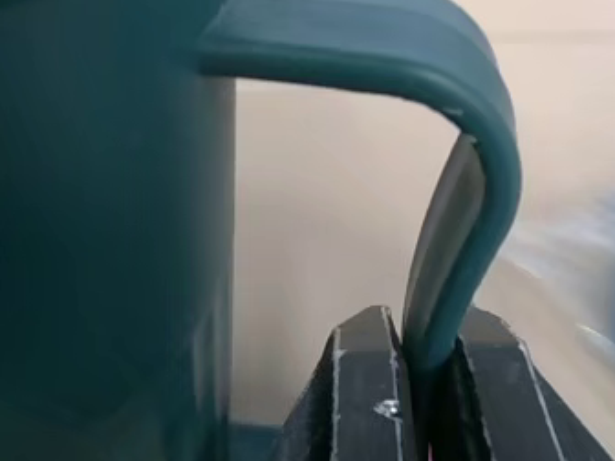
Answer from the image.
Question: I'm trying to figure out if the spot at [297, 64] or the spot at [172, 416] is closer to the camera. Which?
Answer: The nearer to the camera, of the spot at [297, 64] and the spot at [172, 416], is the spot at [297, 64].

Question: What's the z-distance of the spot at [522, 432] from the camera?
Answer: The image puts the spot at [522, 432] at a depth of 7 centimeters.

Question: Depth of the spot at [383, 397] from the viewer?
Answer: The distance between the lens and the spot at [383, 397] is 7 centimeters.

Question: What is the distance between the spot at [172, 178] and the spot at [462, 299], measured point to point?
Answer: Between the spot at [172, 178] and the spot at [462, 299], the distance is 3 centimeters.

